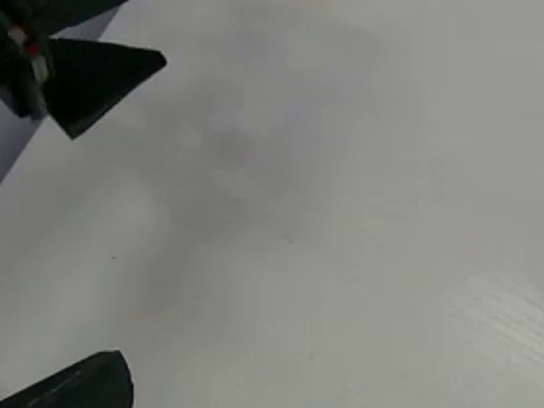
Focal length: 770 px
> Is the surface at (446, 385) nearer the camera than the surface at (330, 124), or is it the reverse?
The surface at (446, 385).
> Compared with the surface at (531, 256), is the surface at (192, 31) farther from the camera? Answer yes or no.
Yes.
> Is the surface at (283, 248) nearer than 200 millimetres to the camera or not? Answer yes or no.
No.
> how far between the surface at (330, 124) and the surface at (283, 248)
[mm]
90 millimetres.
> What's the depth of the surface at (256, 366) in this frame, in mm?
465 millimetres.
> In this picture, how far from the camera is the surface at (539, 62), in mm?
433 millimetres.
